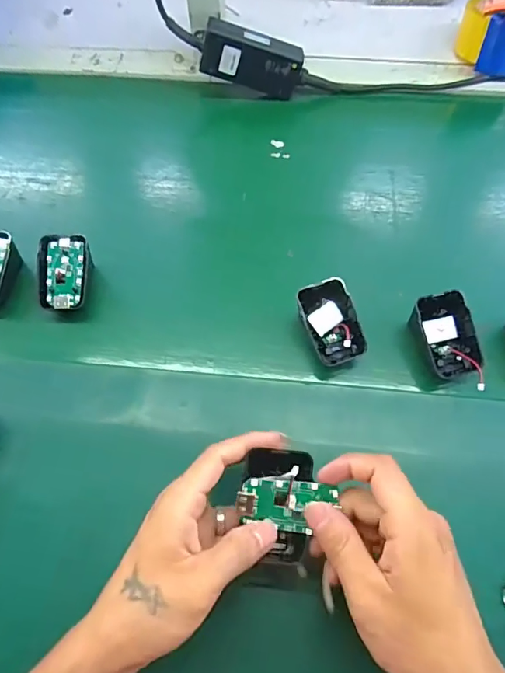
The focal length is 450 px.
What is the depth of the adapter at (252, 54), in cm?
52.1
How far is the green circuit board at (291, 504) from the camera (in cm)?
27.9
